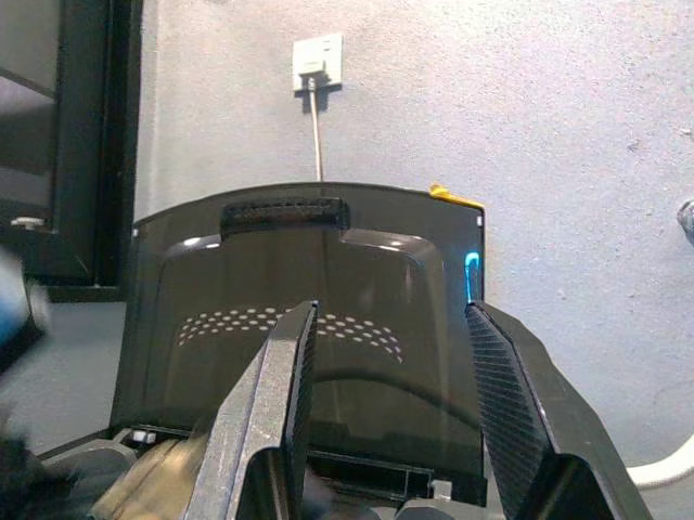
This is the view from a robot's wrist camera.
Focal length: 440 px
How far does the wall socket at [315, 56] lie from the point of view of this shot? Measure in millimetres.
662

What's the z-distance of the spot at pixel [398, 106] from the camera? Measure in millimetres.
617

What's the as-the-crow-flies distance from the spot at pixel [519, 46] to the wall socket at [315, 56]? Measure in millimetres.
289

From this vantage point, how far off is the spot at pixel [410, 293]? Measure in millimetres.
412

